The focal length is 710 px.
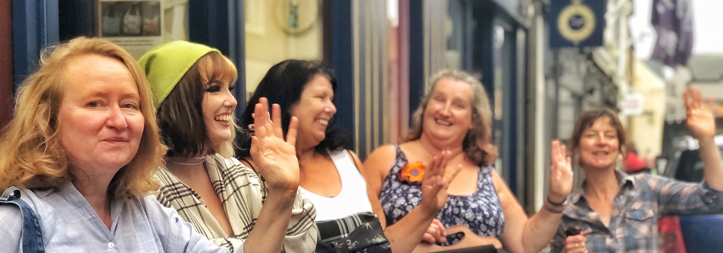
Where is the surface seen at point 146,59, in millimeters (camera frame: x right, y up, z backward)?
(-663, 206, -2188)

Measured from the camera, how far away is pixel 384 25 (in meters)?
5.37

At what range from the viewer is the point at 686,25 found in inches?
526

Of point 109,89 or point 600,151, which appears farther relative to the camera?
point 600,151

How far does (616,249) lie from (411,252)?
1183 mm

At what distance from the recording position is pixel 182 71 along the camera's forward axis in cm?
212

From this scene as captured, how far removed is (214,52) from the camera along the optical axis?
7.21 ft

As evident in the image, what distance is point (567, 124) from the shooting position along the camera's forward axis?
16.2 metres

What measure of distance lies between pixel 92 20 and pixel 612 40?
2173 cm

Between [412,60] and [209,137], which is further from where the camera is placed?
[412,60]

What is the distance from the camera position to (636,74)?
2928 cm

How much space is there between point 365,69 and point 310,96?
1997mm

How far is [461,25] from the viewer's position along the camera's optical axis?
24.4 feet

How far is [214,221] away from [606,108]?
2.61 metres

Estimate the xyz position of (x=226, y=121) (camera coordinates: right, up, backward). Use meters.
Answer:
(-0.42, 0.02, -2.21)

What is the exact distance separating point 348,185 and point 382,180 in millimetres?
594

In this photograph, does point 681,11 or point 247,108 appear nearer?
point 247,108

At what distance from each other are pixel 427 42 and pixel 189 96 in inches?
173

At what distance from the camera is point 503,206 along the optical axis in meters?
3.61

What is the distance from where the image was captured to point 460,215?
132 inches

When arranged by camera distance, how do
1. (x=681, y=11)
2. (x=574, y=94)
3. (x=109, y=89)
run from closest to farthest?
(x=109, y=89)
(x=681, y=11)
(x=574, y=94)

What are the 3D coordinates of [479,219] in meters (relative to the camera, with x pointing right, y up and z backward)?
(0.55, -0.44, -3.33)

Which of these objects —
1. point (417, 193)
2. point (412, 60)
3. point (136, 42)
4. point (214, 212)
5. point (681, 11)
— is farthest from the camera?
point (681, 11)
